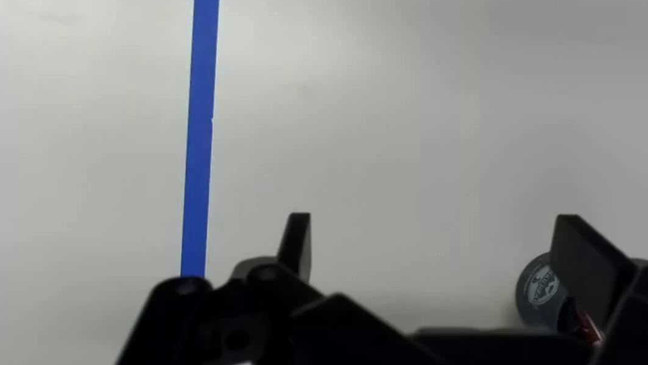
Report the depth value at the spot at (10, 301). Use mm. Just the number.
451
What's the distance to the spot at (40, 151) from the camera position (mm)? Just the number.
440
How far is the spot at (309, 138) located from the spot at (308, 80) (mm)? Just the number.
58
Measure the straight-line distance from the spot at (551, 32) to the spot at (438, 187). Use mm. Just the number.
198
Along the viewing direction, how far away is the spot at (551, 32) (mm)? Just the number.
452
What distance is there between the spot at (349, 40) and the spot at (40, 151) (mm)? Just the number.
315
